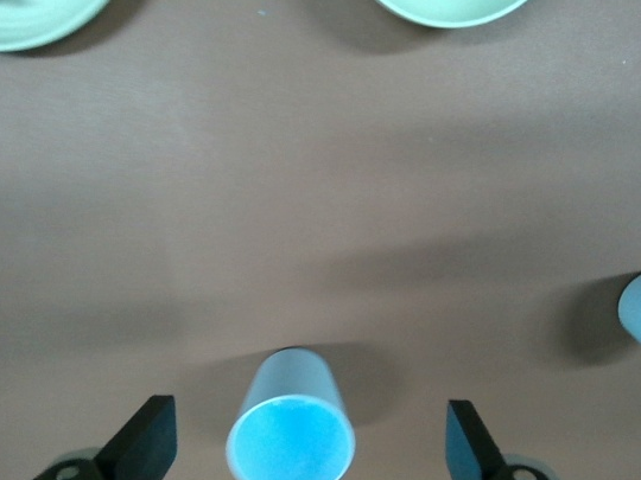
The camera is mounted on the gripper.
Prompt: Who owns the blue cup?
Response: Can't tell from the photo

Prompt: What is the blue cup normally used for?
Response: Holding drinks

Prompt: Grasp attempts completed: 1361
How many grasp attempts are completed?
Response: 1361 grasp attempts have been completed.

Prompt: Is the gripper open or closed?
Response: The gripper is open.

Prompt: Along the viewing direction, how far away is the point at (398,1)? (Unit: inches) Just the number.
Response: 10.7

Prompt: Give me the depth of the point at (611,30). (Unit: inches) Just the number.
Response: 12.0

